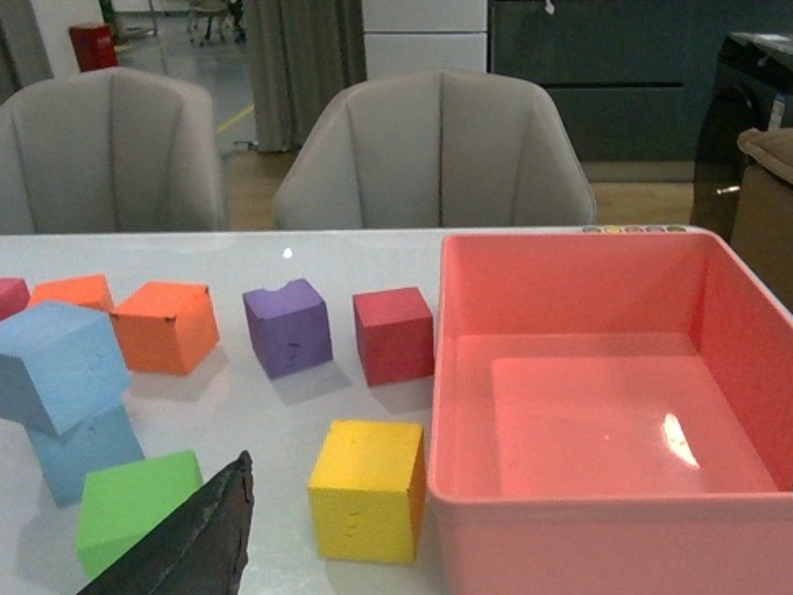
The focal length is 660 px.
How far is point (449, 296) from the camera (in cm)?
55.1
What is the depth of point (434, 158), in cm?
106.6
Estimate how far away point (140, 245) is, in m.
0.86
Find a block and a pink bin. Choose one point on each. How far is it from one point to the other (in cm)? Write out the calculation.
Block: at (368, 477), depth ~ 38.1 cm
Pink bin: at (631, 400), depth ~ 54.4 cm
Offset across the image ~ 20.1 cm
Depth offset = 54.4 - 38.1 = 16.3 cm
Straight-line distance = sqrt(offset across the image**2 + depth offset**2) = sqrt(20.1**2 + 16.3**2) = 25.9 cm
